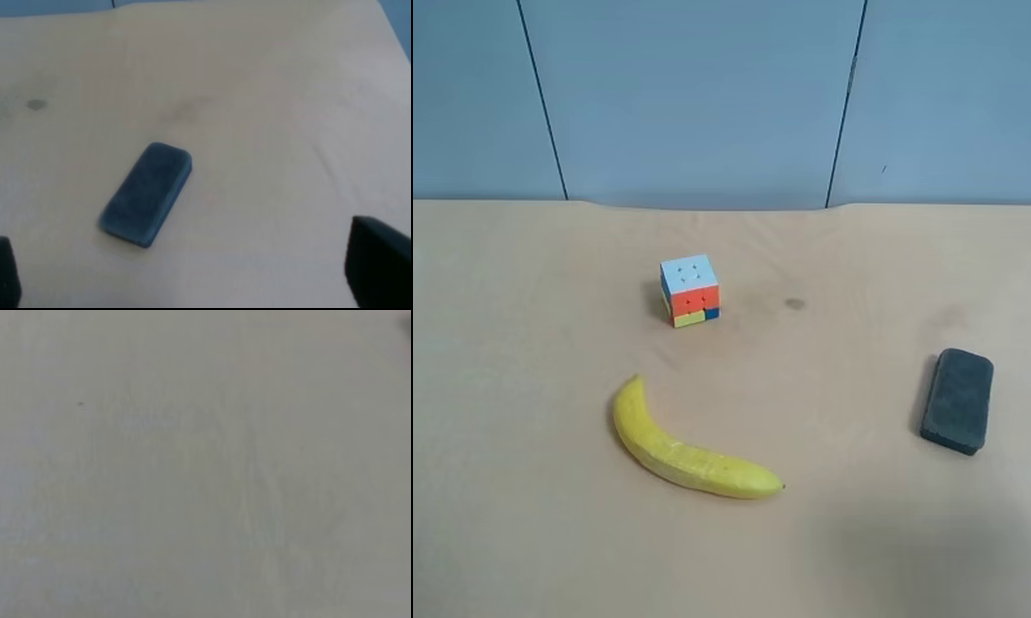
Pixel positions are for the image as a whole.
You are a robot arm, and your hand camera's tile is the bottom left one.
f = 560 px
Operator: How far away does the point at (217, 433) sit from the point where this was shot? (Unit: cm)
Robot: Roughly 44.9 cm.
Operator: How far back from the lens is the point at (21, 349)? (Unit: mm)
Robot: Roughly 492 mm.
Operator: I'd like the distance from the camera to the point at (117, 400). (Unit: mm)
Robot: Roughly 464 mm.
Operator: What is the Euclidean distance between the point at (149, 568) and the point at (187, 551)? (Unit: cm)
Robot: Roughly 2.9 cm.
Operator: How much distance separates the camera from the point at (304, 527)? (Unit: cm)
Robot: Roughly 40.3 cm.
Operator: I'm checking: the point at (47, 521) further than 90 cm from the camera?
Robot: No.
